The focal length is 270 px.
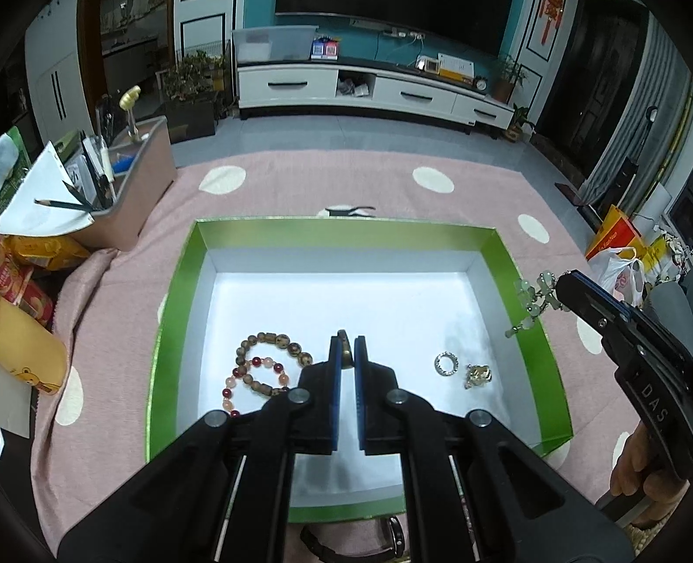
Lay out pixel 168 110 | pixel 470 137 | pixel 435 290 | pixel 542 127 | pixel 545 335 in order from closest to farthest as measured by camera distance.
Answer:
pixel 545 335 < pixel 435 290 < pixel 168 110 < pixel 470 137 < pixel 542 127

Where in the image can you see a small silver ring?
(446, 363)

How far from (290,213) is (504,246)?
0.236 metres

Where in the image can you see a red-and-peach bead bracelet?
[254, 378]

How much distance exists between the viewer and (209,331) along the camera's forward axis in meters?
0.209

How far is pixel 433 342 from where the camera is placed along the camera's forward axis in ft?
0.761

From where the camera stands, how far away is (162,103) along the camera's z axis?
3.591 feet

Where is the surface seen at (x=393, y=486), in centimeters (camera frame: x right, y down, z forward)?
(3.5, 15.4, 15.6)

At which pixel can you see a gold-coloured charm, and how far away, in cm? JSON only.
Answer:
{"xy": [477, 374], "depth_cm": 20.5}

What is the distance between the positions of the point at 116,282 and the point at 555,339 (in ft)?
1.702

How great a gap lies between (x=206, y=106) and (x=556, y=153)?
2895mm

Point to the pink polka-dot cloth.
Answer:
(433, 216)

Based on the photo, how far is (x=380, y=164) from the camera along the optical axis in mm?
393

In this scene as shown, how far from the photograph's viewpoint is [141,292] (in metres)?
0.220

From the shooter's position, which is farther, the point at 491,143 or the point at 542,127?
the point at 542,127

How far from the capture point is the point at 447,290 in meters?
0.266

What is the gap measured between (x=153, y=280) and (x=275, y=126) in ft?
4.808

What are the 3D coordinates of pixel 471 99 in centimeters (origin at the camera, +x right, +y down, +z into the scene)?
(89.6, -128.6, 143.4)

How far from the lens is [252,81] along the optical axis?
116.6cm

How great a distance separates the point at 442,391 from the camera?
20.6cm

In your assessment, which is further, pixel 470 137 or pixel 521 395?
pixel 470 137
